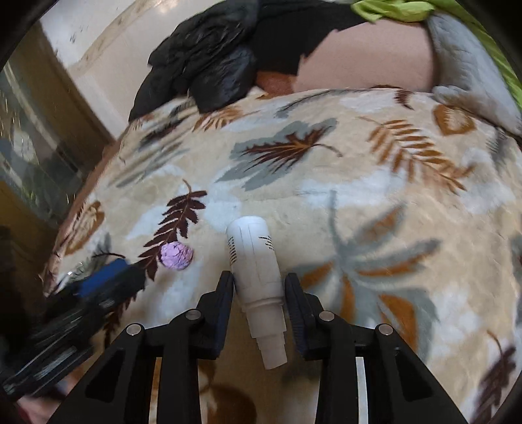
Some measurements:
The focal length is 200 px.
<question>Give your best guess for how wide the white plastic bottle is. Answer in a sentence.</question>
<answer>The breadth of the white plastic bottle is about 26 millimetres.</answer>
<question>Give me the depth of the white plastic bottle. Answer in a sentence.</question>
<answer>The camera is separated from the white plastic bottle by 112 millimetres.</answer>
